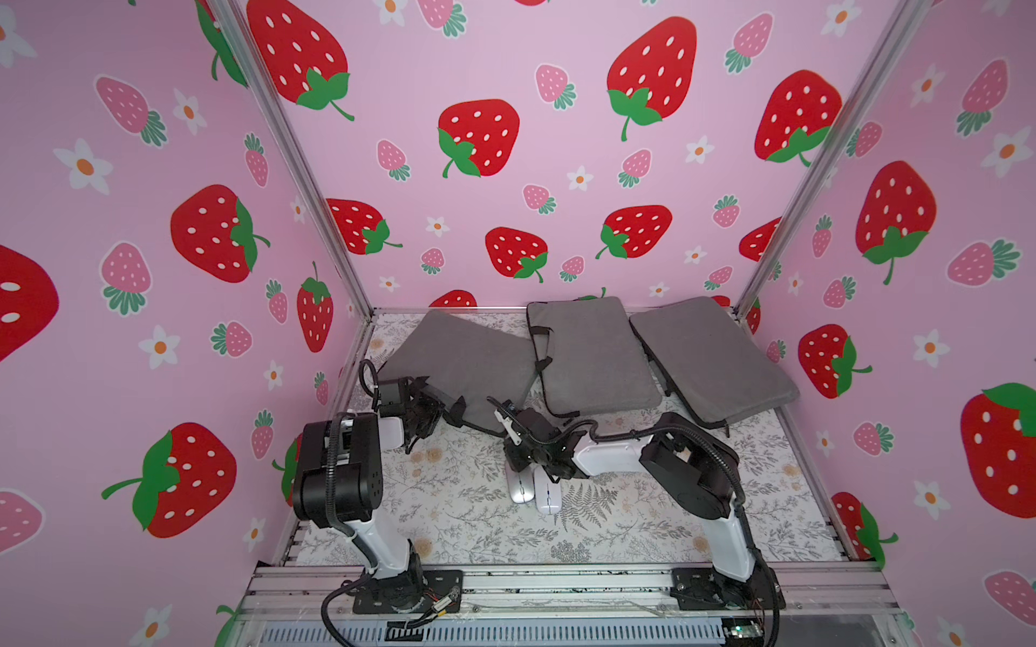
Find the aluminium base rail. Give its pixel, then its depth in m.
(272, 594), 0.763 m
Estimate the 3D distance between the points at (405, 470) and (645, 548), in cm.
55.1
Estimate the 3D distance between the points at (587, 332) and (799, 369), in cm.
54.8
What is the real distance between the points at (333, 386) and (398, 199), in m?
0.543
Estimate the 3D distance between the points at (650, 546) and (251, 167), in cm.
109.9
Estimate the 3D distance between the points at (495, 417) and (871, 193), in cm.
92.8
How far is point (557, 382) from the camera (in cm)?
101.2
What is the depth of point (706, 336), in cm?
113.7
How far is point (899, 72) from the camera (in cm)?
74.3
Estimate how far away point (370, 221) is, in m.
1.042
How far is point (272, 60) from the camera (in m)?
0.759
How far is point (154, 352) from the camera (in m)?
0.575
